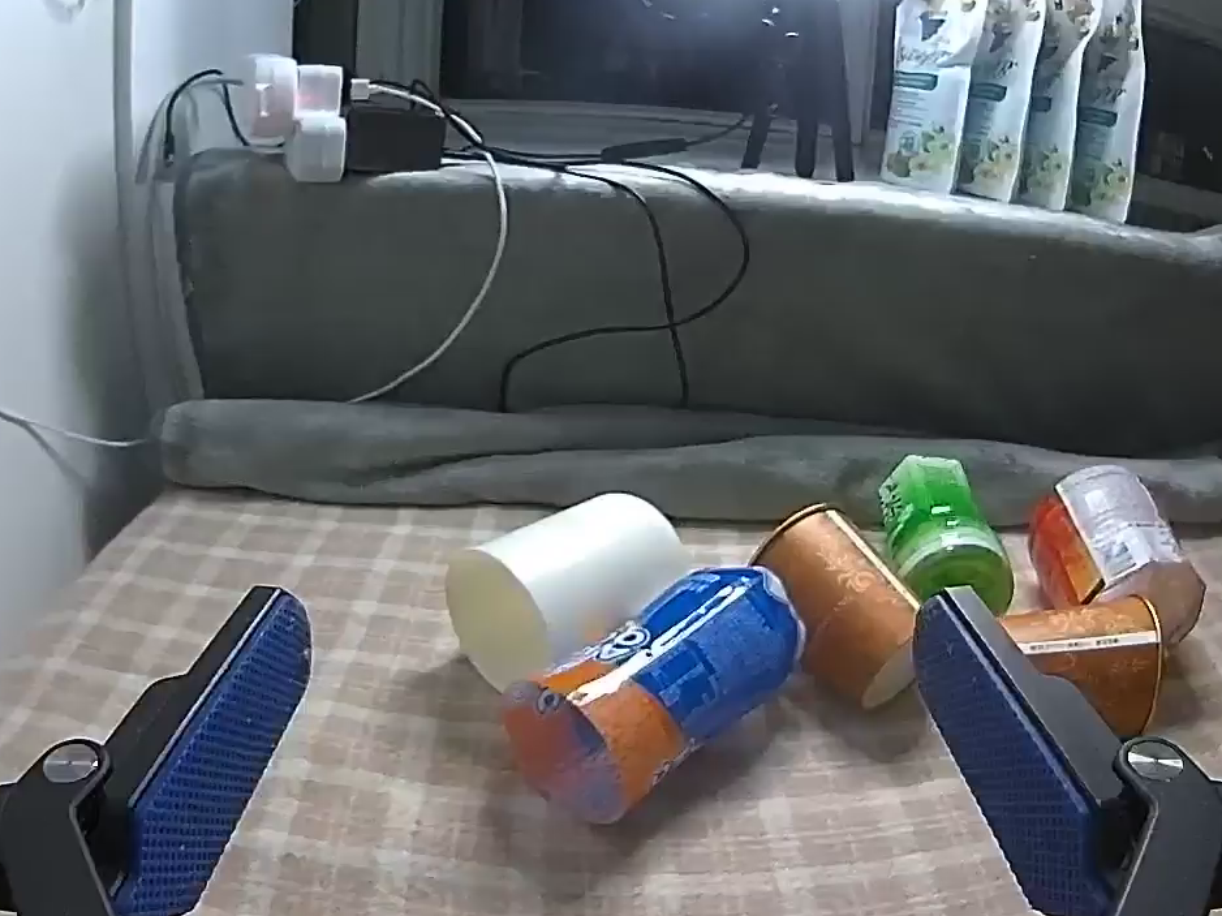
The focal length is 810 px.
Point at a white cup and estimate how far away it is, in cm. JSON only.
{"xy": [529, 596], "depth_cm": 30.4}
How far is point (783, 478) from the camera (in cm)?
47.4
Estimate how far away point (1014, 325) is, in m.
0.493
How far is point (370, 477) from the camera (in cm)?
47.2
